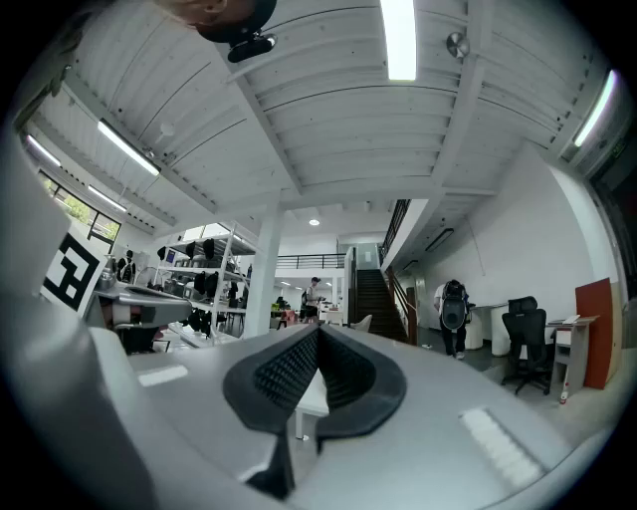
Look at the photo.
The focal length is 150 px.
Input: How far does the camera sit from the surface at 316,191? In meters, please. Number only.
Output: 2.12
Input: Estimate the distance from the camera to the surface at 242,179. In meters, please. Number only.
Output: 2.07
Input: Depth reading at the surface at 223,239? In meters, please. Number only.
Output: 1.63
Input: How much further away from here is the surface at 326,172 than the surface at 197,282? In meters, please. Number only.
Output: 0.62
